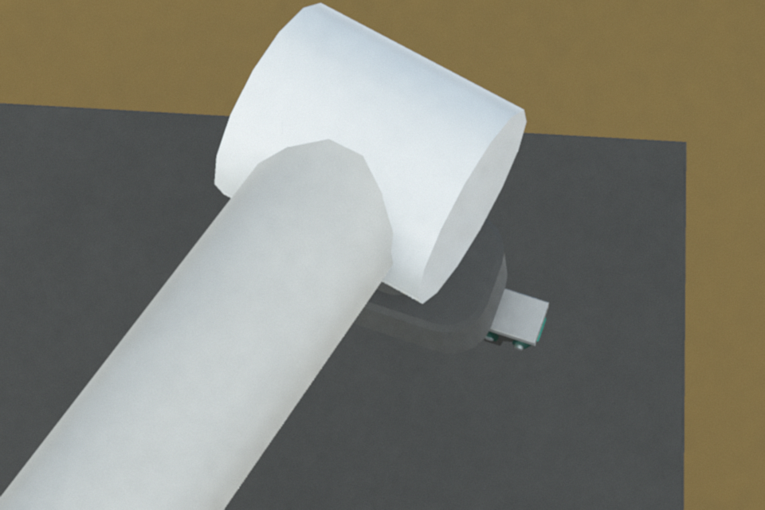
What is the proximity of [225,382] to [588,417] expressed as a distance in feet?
1.40

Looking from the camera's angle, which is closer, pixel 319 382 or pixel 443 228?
pixel 443 228

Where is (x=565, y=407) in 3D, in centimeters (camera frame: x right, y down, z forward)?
(9.8, 8.1, 111.5)

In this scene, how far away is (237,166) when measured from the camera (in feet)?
2.62

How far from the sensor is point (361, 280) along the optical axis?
768 mm

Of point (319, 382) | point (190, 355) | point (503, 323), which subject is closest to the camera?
point (190, 355)

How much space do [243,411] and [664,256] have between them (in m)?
0.47

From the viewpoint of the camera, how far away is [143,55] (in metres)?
2.01

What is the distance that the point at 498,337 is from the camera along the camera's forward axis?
3.345 feet

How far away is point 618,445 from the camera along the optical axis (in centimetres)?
110.7

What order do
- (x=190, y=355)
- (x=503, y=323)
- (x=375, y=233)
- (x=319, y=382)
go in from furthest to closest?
1. (x=319, y=382)
2. (x=503, y=323)
3. (x=375, y=233)
4. (x=190, y=355)

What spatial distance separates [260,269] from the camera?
744 millimetres

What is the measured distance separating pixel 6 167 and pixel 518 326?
0.34m

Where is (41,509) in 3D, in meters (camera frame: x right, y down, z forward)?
(-0.111, 0.083, 0.682)

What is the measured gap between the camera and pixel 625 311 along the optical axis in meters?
1.14

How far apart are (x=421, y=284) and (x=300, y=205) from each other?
6.2 cm

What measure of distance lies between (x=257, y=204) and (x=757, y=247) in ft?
4.06

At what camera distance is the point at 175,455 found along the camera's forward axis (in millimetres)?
702

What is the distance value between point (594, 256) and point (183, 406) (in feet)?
1.57

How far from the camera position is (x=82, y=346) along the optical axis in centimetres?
112.7

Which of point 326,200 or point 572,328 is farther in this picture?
point 572,328

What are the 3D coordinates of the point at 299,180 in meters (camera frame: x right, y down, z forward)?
(-0.031, -0.027, 0.769)
